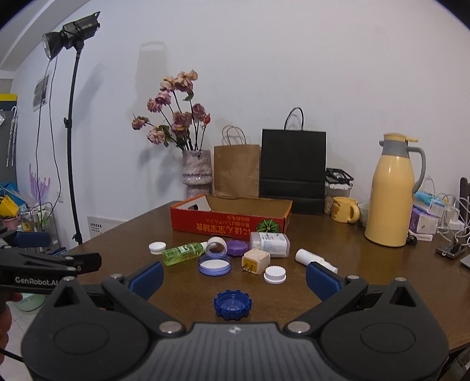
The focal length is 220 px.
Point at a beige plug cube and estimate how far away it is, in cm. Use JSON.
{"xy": [255, 261], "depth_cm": 39.9}
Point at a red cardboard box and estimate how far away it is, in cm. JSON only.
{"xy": [223, 227], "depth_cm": 57.6}
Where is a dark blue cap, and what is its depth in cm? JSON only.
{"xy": [233, 304], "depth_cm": 30.1}
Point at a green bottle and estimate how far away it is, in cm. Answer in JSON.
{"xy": [184, 253], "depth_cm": 43.8}
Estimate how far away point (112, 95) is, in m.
1.026
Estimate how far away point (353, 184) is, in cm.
86.4
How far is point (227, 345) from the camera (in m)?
0.048
